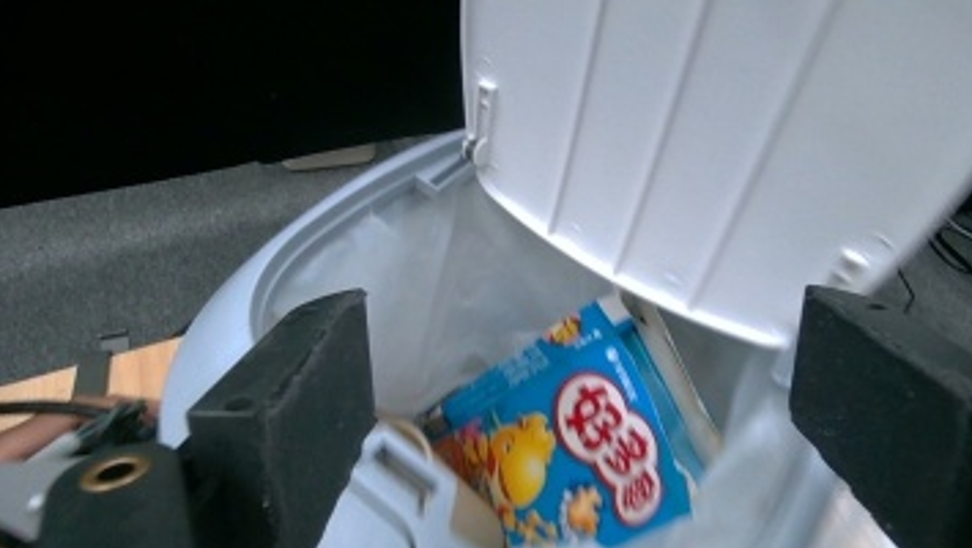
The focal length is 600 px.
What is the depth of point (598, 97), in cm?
21.0
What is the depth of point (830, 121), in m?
0.170
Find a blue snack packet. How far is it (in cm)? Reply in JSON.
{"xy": [568, 456], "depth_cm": 29.3}
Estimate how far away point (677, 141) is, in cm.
20.1
